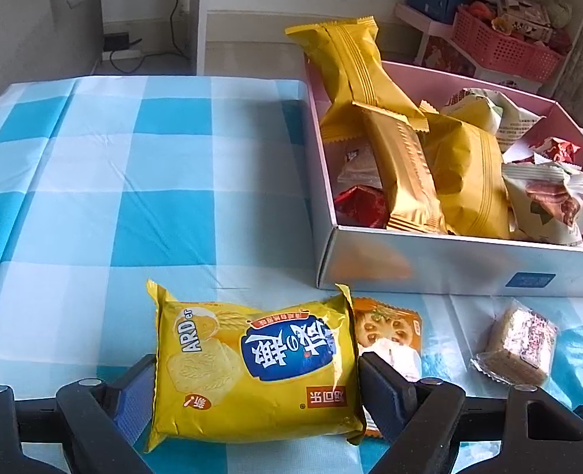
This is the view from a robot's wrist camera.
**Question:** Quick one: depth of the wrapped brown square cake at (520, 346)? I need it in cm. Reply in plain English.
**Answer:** Measured from the camera, the wrapped brown square cake at (520, 346) is 19.2 cm away.

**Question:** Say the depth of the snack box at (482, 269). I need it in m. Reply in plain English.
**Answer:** From the lens, the snack box at (482, 269) is about 0.214 m away.

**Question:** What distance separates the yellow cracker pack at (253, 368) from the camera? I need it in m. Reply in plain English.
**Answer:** Along the camera's viewing axis, the yellow cracker pack at (253, 368) is 0.130 m out.

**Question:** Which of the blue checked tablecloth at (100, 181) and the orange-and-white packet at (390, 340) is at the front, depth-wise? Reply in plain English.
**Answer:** Checking the blue checked tablecloth at (100, 181) against the orange-and-white packet at (390, 340), the one with less depth is the orange-and-white packet.

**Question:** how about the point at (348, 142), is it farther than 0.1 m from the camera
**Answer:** yes

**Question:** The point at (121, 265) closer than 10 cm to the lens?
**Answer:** no

